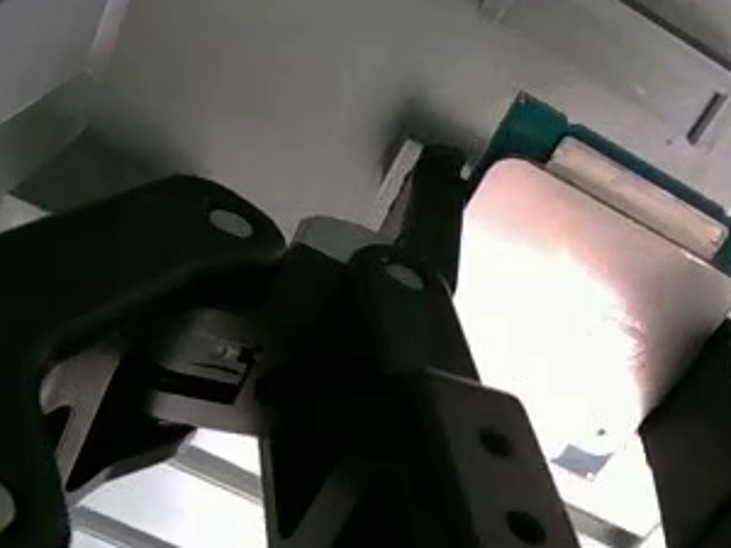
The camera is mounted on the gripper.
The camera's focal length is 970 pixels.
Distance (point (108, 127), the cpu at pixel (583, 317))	5.5 inches.
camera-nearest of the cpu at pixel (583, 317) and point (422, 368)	Point (422, 368).
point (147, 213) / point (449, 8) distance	4.9 inches.
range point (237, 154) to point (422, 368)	6.0 inches.
